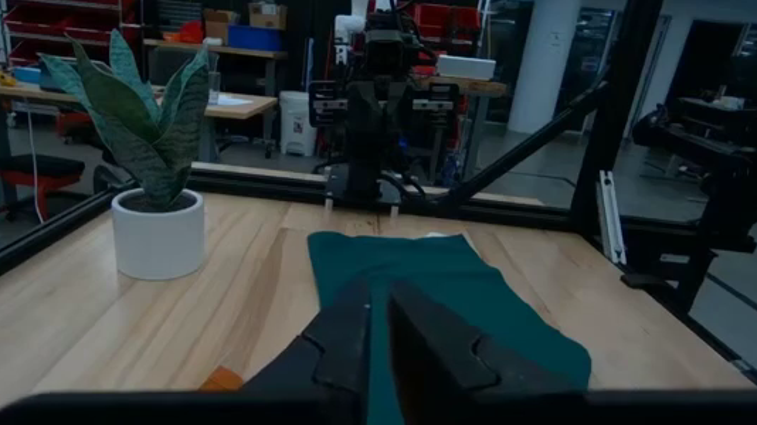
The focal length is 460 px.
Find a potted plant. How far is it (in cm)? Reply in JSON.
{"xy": [149, 132], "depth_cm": 42.7}
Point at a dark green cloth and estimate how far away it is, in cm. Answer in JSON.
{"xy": [438, 262], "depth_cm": 57.9}
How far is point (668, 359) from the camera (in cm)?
43.6
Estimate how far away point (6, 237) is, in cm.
246.1
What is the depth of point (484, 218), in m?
0.763
